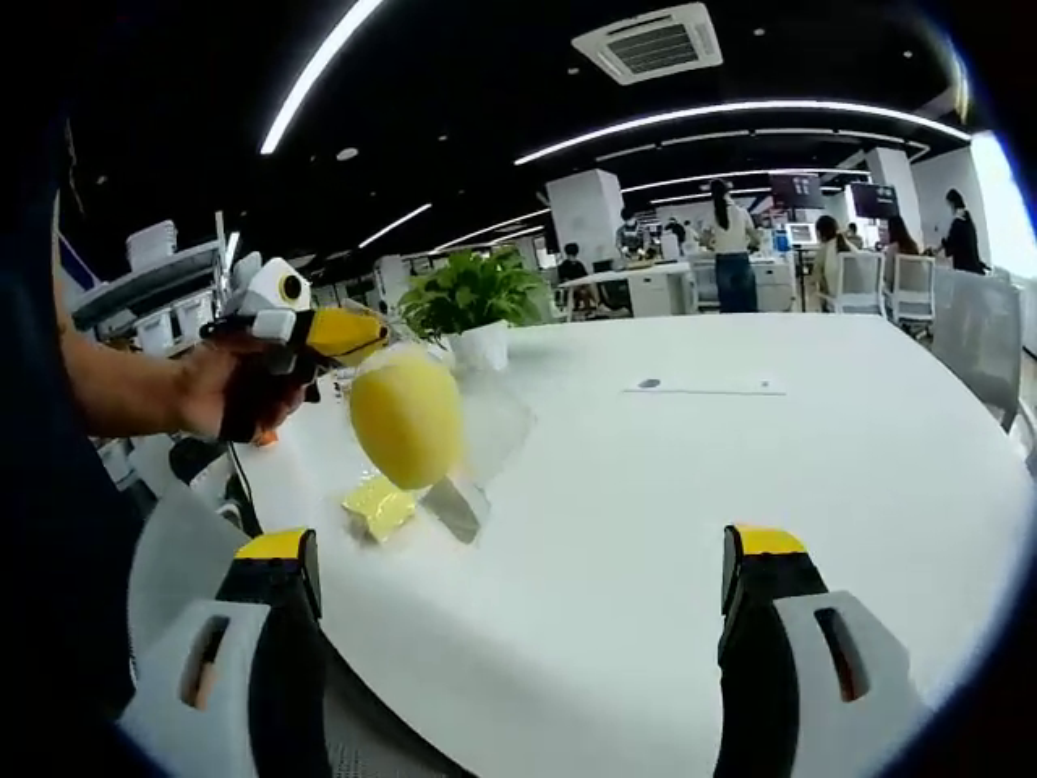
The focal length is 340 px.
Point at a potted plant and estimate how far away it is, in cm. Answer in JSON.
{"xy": [465, 303], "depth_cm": 75.6}
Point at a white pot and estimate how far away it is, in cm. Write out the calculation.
Position in the image: (480, 349)
Edge pixels: (451, 346), (506, 346)
Size in the image = 506 - 451 = 55 px
Physical size ≈ 14.1 cm
Distance from the camera = focal length × physical size / size in the image = 340 × 14.1 / 55 = 87.2 cm
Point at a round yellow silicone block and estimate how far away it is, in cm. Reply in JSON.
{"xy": [405, 404], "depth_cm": 17.3}
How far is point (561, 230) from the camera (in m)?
5.527
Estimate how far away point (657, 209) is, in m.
5.800
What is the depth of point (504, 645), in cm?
20.0
